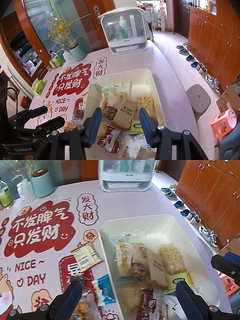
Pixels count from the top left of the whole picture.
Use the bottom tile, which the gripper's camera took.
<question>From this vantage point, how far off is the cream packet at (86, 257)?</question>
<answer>33.6 cm.</answer>
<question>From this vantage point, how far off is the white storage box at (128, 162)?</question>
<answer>46.6 cm.</answer>
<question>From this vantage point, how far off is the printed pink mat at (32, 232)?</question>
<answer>37.5 cm.</answer>
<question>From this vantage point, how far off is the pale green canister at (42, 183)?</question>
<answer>43.6 cm.</answer>
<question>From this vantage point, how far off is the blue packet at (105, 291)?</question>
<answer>27.8 cm.</answer>
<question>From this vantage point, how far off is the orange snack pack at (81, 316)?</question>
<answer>22.8 cm.</answer>
